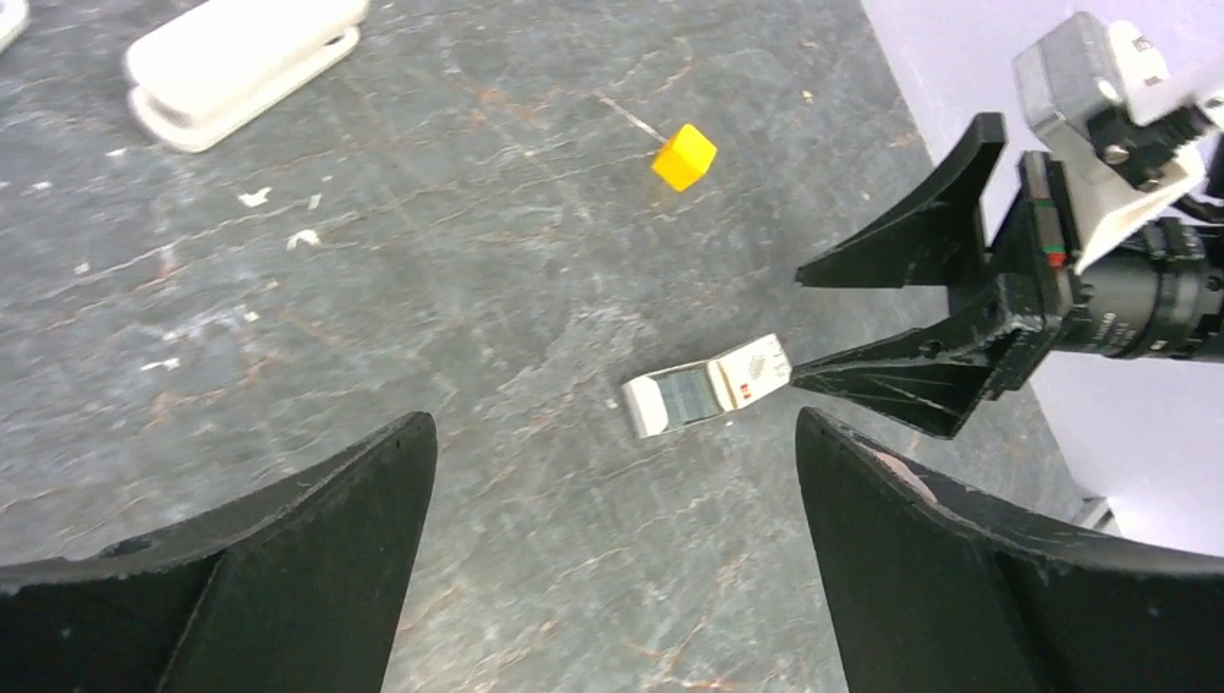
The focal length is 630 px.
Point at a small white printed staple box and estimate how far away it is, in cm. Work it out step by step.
Pixel: (690, 393)
Endpoints: (701, 361), (718, 414)
Size in the image = √((718 − 701)² + (414 − 361)²) = 56 px
True size ≈ 3.1 cm
Distance = focal length × true size / size in the image = 630 × 3.1 / 56 = 34.9 cm
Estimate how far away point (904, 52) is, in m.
0.648
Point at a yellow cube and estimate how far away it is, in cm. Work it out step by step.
Pixel: (686, 158)
Endpoints: (666, 179), (705, 137)
Size in the image = √((705 − 666)² + (179 − 137)²) = 57 px
True size ≈ 3.5 cm
Distance = focal length × true size / size in the image = 630 × 3.5 / 57 = 38.7 cm
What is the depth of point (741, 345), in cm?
37.6
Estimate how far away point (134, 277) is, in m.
0.223
